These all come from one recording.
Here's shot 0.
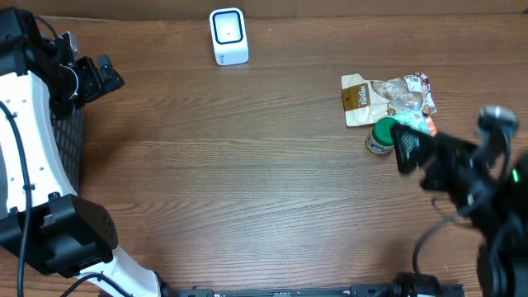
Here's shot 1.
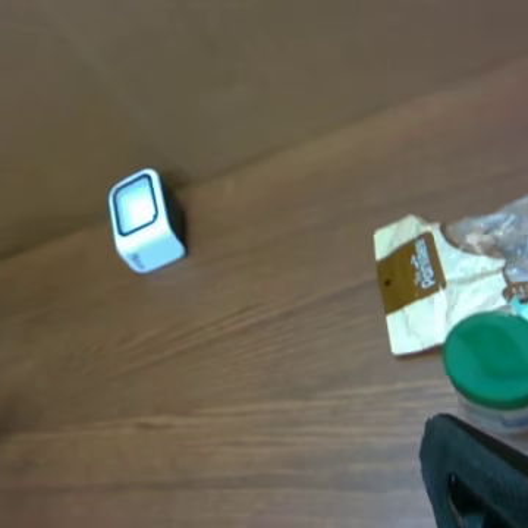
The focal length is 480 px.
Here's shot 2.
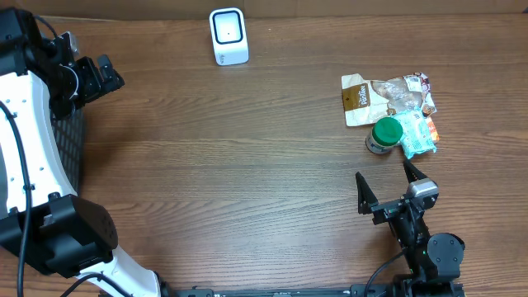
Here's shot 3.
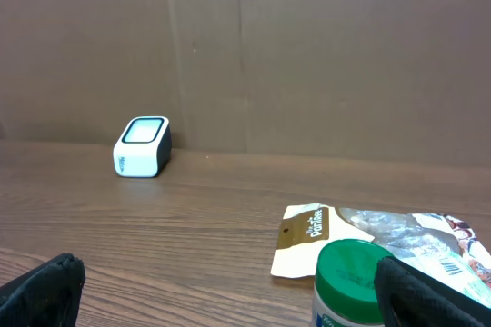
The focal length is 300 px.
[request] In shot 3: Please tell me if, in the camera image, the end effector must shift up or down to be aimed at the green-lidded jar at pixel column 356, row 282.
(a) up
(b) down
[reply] (b)
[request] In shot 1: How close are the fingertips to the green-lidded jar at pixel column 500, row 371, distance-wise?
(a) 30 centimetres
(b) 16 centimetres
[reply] (a)
